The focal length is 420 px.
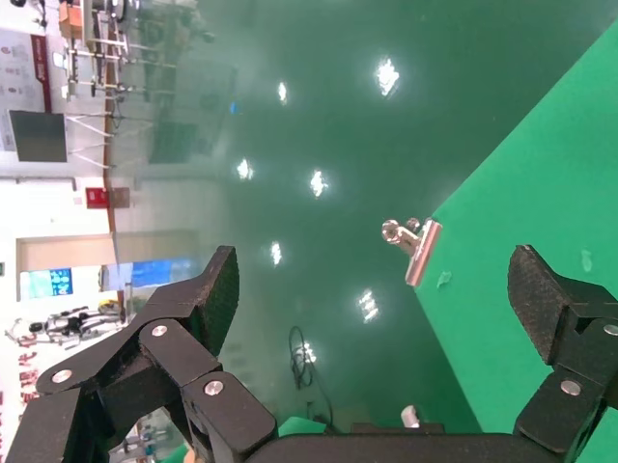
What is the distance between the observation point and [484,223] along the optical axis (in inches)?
14.11

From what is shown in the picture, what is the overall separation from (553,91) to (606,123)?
49mm

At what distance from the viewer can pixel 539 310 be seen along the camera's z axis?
0.412 feet

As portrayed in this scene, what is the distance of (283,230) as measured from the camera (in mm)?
737

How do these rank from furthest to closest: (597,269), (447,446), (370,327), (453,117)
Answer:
(370,327), (453,117), (597,269), (447,446)

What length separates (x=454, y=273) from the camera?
0.393 meters

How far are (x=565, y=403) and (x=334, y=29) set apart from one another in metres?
0.560

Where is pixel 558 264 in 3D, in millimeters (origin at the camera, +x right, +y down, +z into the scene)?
(188, 25, 299)

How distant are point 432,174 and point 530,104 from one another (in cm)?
11.7

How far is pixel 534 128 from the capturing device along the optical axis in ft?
1.015

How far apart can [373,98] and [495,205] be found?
0.693ft

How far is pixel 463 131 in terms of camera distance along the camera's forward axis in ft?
1.218

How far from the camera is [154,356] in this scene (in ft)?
0.327

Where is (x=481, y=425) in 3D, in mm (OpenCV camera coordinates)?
(162, 183, 378)

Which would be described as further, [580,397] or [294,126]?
[294,126]

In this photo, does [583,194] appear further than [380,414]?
No

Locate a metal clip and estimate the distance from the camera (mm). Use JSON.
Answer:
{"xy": [410, 249], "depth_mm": 447}

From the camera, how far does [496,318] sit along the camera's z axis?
1.158ft
